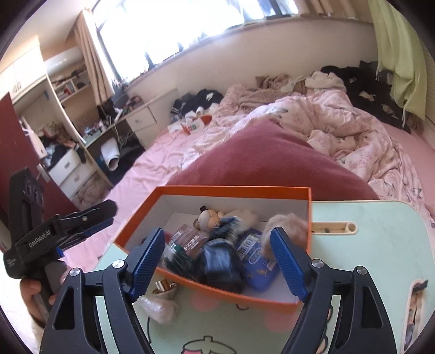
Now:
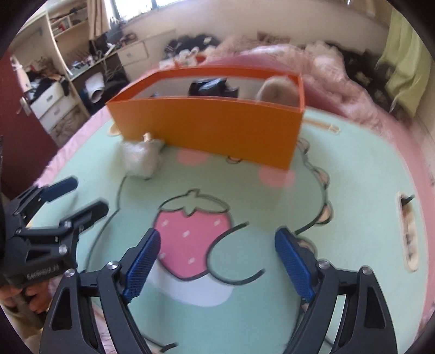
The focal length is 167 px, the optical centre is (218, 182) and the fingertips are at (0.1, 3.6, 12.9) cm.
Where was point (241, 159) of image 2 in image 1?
[248, 307]
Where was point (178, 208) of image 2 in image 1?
[197, 350]
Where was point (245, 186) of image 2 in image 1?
[250, 332]
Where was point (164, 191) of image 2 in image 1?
[185, 334]
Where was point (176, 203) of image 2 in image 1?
[195, 345]
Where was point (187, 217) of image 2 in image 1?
out of view
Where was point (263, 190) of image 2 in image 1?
[266, 334]
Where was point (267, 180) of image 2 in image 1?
[271, 324]
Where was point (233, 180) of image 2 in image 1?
[240, 328]
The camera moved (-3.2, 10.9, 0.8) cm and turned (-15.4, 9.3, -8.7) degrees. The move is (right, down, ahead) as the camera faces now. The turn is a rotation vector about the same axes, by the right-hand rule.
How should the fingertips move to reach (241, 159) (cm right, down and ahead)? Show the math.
Same point in image 1: (248, 307)
Lens distortion: too large to triangulate
Depth by eye ≈ 15.6 cm
Right of the camera = (x - centre x) · depth / focal length = (241 - 218) · 15.6 / 167 = 2.1 cm
Down from the camera = (y - centre y) · depth / focal length = (159 - 182) · 15.6 / 167 = -2.1 cm
Offset = (right, down, depth) - fingertips = (2.1, -2.1, 15.6) - (0.1, 3.6, 12.9) = (2.0, -5.7, 2.7) cm
Is that point where the fingertips would close? no
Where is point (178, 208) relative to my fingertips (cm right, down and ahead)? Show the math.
Same point in image 1: (197, 350)
Lens distortion: too large to triangulate
Depth by eye ≈ 12.8 cm
Right of the camera = (x - centre x) · depth / focal length = (178 - 218) · 12.8 / 167 = -3.1 cm
Down from the camera = (y - centre y) · depth / focal length = (208 - 182) · 12.8 / 167 = 2.0 cm
Offset = (right, down, depth) - fingertips = (-3.1, 2.0, 12.8) - (0.1, 3.6, 12.9) = (-3.2, -1.6, -0.1) cm
Is that point where the fingertips would close? maybe
